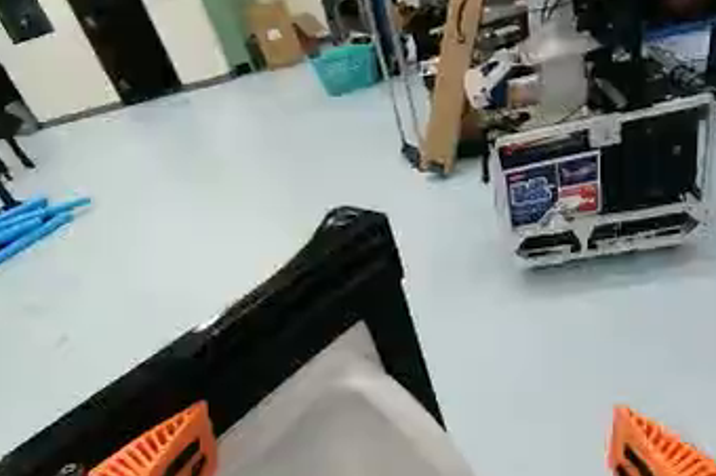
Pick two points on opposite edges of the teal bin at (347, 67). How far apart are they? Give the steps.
Real span ~ 49.8 cm
Edges: (319, 76), (375, 59)
Span in the image = sqrt((375 - 319)**2 + (76 - 59)**2) = 59 px
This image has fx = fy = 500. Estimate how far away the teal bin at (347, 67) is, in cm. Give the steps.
Distance from the camera = focal length * real span / span in the image = 500 * 49.8 / 59 = 422.0 cm
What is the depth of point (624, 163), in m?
1.357
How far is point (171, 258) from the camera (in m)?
2.383
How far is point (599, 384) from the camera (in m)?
1.179
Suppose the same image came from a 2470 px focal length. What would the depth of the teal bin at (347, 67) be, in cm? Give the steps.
Distance from the camera = focal length * real span / span in the image = 2470 * 49.8 / 59 = 2084.8 cm
